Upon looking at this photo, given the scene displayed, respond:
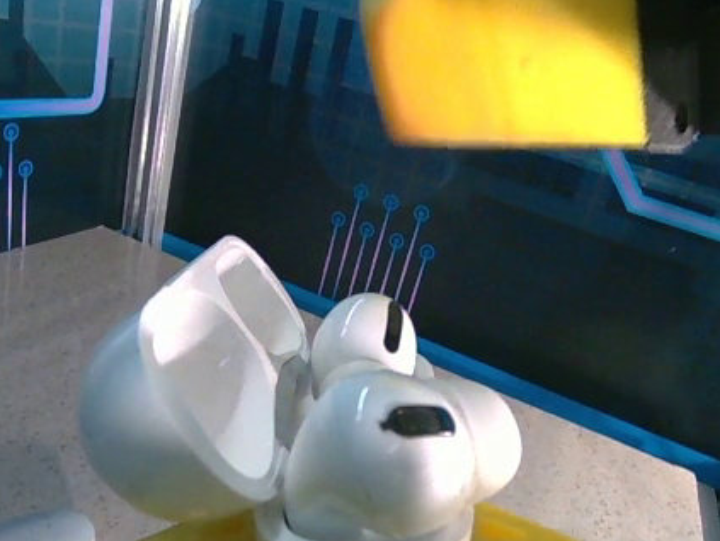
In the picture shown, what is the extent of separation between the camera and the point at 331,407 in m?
0.057

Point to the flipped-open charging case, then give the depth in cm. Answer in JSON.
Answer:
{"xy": [191, 400], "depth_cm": 5.7}

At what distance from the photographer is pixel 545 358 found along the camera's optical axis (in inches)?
27.50

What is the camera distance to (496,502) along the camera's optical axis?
492mm

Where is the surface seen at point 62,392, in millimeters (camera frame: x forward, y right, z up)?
(492, -225, -92)

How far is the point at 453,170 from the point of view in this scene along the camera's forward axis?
2.270ft

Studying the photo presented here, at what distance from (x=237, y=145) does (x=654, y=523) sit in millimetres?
579

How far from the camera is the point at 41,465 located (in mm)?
417

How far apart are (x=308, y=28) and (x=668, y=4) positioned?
25.48 inches

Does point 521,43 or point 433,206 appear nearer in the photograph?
point 521,43

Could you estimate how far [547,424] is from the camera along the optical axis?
61.8 cm

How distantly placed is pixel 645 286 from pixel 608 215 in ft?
0.257

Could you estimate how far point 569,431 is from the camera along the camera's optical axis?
61.7cm

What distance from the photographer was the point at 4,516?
374mm

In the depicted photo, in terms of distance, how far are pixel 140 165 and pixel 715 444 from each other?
2.309 feet

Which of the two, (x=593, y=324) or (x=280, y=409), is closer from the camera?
(x=280, y=409)

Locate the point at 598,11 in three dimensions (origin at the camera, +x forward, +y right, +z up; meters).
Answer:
(0.101, 0.036, 0.039)

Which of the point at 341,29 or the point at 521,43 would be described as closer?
the point at 521,43
